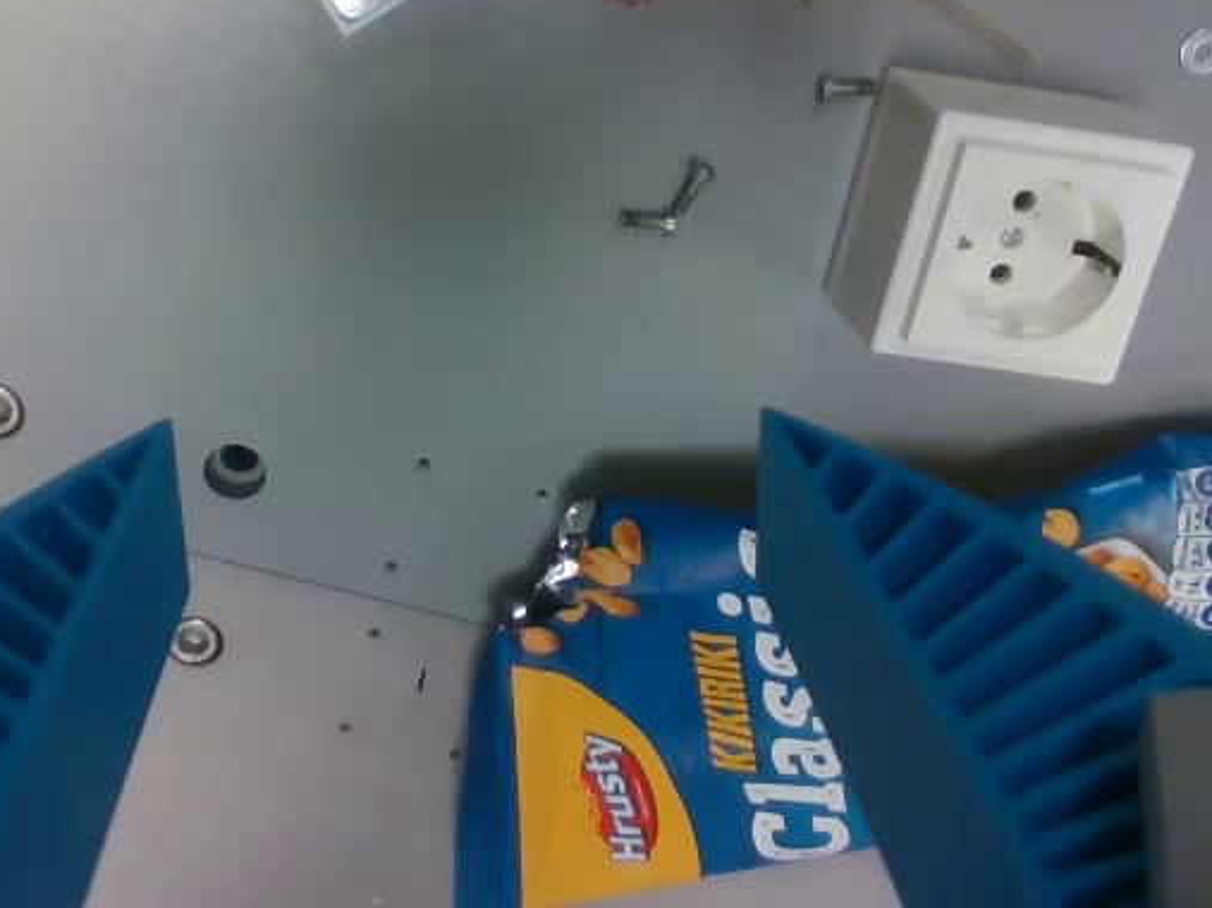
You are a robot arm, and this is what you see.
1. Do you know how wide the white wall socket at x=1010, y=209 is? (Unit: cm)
I'd put it at 7.4 cm.
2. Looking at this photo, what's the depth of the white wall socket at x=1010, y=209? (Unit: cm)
I'd estimate 35.6 cm.
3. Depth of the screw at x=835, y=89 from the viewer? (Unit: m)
Roughly 0.378 m from the viewpoint.
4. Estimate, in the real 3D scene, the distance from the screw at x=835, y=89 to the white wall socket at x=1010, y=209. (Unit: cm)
About 5.4 cm.
